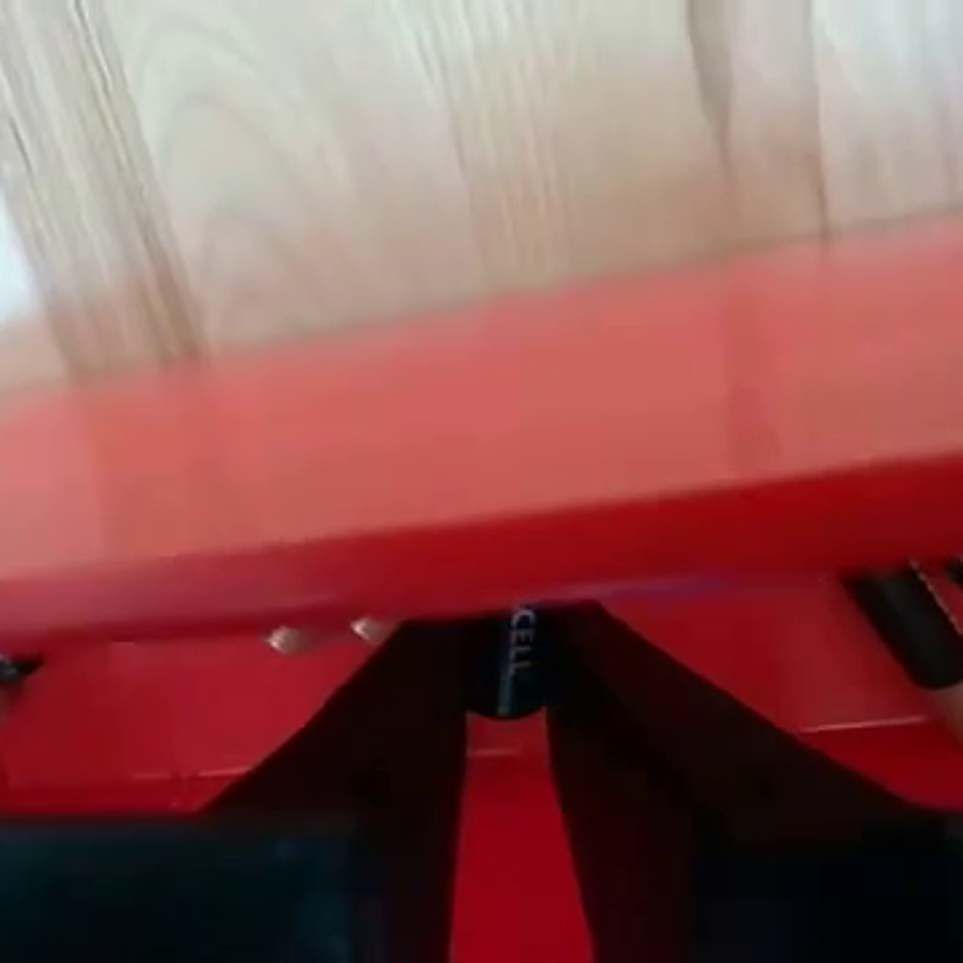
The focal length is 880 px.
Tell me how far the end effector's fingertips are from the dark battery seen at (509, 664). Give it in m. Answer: Roughly 0.012 m.
